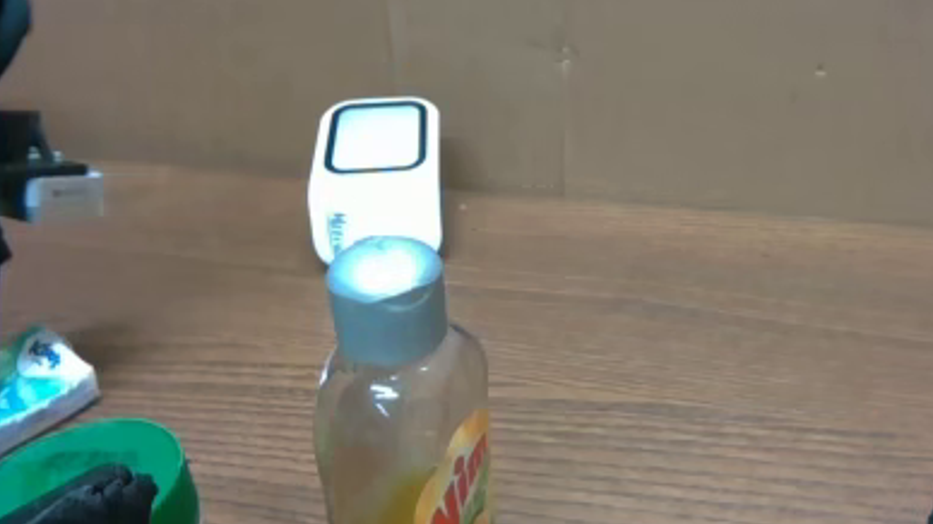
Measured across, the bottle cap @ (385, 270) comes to 1 inch.
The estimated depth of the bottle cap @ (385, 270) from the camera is 8 inches.
